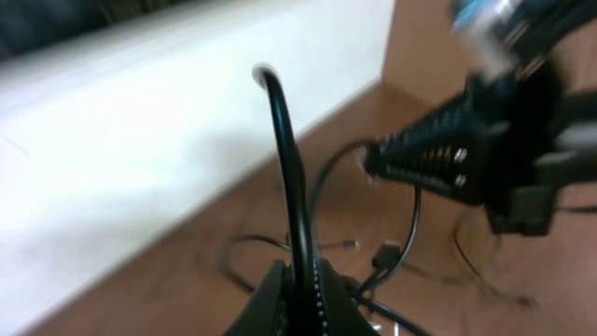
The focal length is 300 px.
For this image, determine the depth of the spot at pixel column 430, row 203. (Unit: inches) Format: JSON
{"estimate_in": 27.3}
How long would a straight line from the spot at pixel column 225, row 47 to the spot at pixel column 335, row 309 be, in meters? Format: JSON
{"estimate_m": 0.529}
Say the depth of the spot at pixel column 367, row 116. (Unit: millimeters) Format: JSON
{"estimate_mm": 906}
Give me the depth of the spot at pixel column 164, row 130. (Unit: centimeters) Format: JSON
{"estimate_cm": 51.1}
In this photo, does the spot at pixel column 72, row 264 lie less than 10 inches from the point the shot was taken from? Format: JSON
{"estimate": false}
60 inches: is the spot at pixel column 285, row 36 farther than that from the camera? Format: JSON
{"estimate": false}
